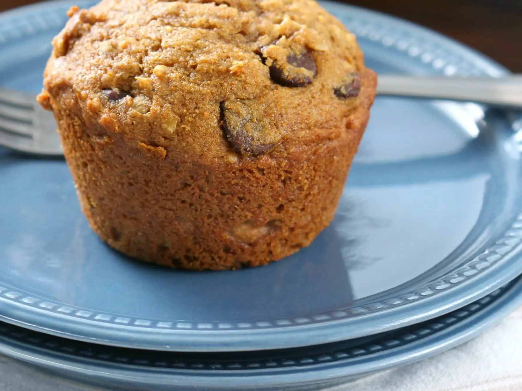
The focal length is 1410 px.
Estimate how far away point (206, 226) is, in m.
0.316
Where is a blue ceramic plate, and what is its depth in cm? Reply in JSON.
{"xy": [336, 286], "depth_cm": 31.0}
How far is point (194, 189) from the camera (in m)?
0.312
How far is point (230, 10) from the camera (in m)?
0.320
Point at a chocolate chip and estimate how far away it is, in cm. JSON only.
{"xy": [246, 128], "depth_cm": 30.6}
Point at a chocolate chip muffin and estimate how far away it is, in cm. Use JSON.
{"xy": [209, 116], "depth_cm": 30.6}
